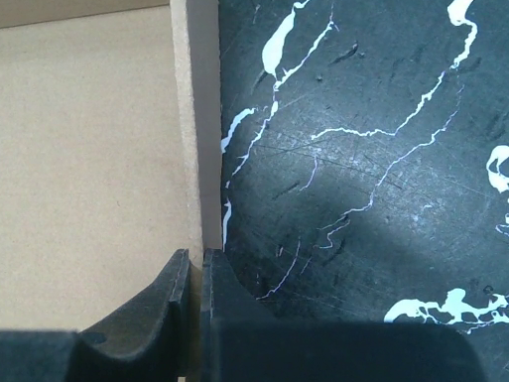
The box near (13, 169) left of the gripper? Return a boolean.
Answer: True
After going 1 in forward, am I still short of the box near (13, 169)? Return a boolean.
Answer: True
